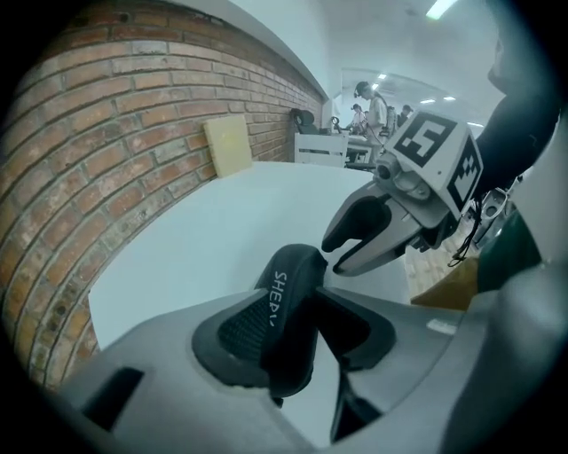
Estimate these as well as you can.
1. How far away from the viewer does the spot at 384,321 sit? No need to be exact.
45mm
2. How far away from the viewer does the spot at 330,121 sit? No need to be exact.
2243mm
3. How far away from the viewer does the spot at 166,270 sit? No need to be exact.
187mm
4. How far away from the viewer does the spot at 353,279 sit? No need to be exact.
176mm
